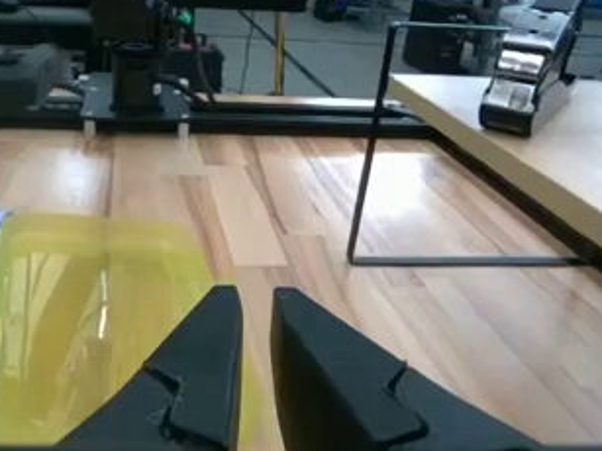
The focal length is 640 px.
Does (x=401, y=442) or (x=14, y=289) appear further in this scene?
(x=14, y=289)

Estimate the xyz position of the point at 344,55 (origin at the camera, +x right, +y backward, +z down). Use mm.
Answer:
(243, -3856, -1020)

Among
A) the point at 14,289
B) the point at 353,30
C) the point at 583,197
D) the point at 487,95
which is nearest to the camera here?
the point at 583,197

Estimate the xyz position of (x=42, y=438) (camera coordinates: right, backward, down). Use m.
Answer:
(-0.129, -0.302, 0.106)

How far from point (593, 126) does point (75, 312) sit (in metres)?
0.327

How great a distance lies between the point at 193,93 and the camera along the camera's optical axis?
77.2 centimetres

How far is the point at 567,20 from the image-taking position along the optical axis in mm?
336

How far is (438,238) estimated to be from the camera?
573mm

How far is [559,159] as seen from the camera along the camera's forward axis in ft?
1.027

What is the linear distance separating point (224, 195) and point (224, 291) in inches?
19.60

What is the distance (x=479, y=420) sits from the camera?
0.067m

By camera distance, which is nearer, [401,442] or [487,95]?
[401,442]

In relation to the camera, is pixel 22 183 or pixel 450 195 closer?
pixel 22 183

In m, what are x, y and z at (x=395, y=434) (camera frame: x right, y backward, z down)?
(0.009, -0.064, 0.020)

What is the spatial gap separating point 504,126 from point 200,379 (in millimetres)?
291

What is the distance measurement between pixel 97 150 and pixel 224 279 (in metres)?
0.283

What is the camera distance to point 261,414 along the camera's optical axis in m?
0.346

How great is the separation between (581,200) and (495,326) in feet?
0.678

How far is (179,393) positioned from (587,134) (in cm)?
34.2

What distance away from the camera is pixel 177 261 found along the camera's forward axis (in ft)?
1.504

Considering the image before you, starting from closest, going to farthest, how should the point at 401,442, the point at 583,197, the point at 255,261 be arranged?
the point at 401,442 → the point at 583,197 → the point at 255,261

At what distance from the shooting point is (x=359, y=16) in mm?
4694

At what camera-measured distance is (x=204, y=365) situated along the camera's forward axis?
0.075 metres
